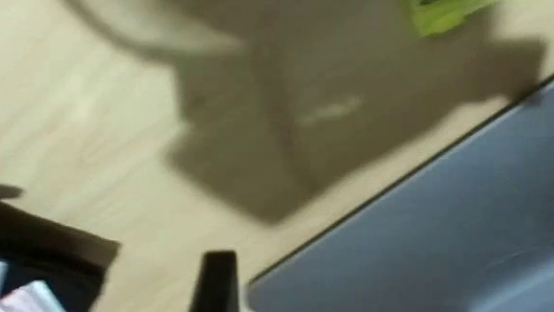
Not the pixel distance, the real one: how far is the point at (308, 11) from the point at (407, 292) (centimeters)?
The distance is about 20.7 cm.
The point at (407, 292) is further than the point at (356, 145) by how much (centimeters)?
The gap is 8.0 cm.
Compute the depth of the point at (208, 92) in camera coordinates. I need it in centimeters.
That's 30.8 cm.
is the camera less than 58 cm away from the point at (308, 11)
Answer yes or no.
yes
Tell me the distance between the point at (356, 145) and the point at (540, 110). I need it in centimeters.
Roughly 9.2 cm.
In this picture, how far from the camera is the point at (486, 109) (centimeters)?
The depth is 34.4 cm.
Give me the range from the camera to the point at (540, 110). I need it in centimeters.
34.3 cm.
